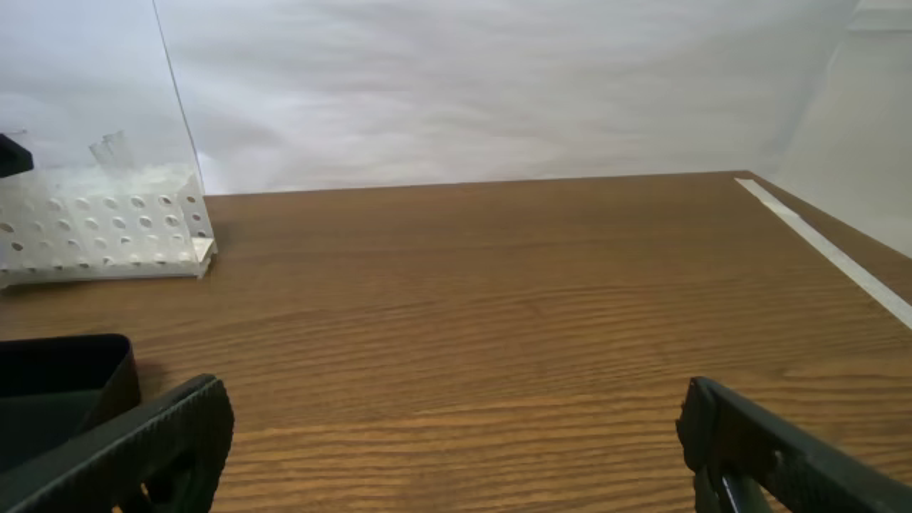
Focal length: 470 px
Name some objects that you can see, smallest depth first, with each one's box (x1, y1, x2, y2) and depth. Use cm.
black plastic bin: [0, 335, 141, 473]; 31.7 cm
white perforated basket: [0, 165, 215, 286]; 40.6 cm

